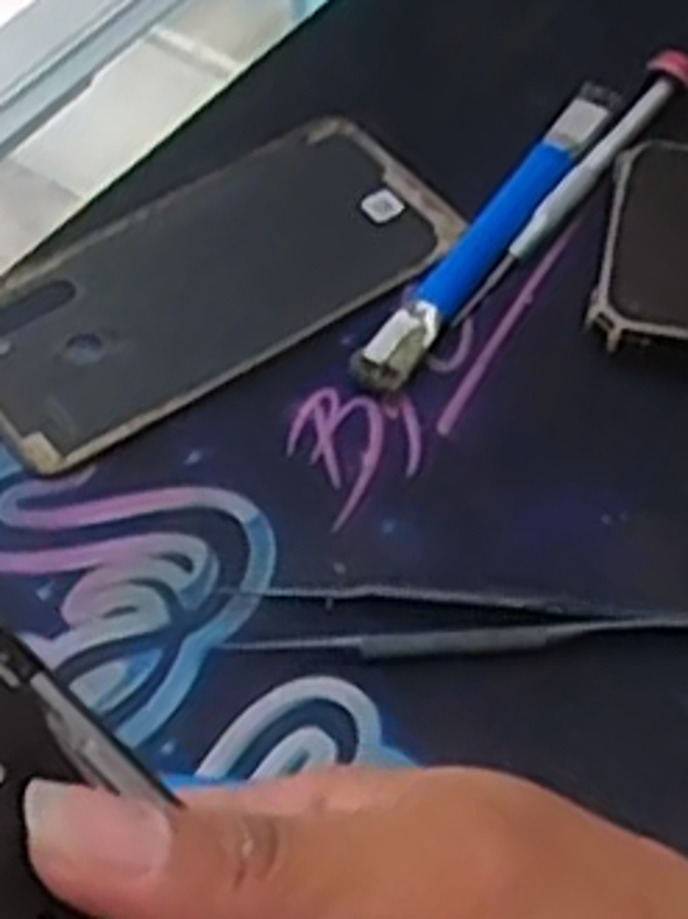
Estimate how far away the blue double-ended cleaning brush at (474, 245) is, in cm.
46.4
